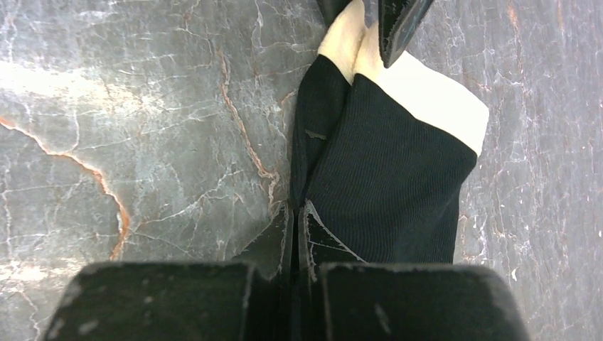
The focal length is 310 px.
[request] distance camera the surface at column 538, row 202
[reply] roughly 29.2 cm
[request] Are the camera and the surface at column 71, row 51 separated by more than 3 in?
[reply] yep
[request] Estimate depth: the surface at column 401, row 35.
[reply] roughly 13.4 cm
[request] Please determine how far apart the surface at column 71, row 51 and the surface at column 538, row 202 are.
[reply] roughly 36.8 cm
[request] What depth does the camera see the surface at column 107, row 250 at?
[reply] roughly 11.6 cm
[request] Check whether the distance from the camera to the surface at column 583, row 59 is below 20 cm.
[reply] nope
